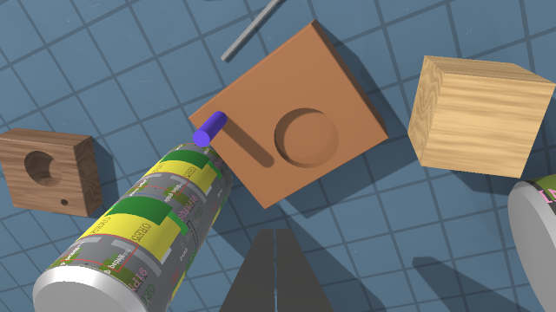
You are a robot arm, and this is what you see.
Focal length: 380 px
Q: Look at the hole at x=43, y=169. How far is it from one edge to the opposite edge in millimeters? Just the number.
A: 29
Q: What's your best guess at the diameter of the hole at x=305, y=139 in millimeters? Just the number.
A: 38
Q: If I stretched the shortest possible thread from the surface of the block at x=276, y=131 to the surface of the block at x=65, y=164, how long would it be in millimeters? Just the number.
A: 93
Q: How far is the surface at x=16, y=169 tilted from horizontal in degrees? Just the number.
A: 0
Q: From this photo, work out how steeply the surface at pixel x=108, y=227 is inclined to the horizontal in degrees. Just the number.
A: 90
